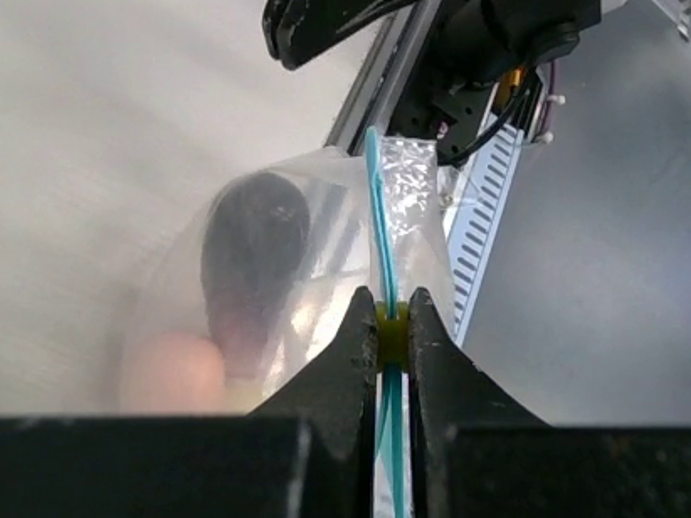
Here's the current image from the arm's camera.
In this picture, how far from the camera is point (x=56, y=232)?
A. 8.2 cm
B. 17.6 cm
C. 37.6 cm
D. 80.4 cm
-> C.
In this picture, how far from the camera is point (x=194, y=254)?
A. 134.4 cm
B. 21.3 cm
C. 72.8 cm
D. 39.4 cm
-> D.
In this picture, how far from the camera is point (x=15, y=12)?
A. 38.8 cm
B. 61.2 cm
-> A.
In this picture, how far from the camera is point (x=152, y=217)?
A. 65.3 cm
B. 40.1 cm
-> B.
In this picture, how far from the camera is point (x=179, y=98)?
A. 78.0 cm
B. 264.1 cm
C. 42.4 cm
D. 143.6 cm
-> C.
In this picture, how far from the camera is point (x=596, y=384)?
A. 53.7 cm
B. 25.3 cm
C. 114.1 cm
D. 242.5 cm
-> A.
